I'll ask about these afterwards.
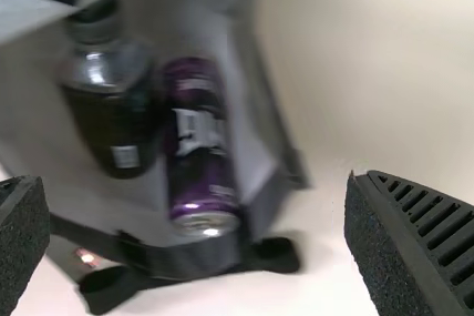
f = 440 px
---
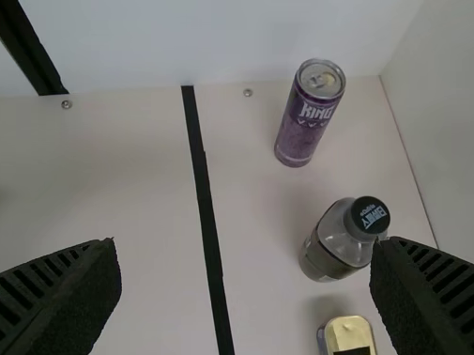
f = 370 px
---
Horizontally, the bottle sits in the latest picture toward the right.
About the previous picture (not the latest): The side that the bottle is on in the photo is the left.
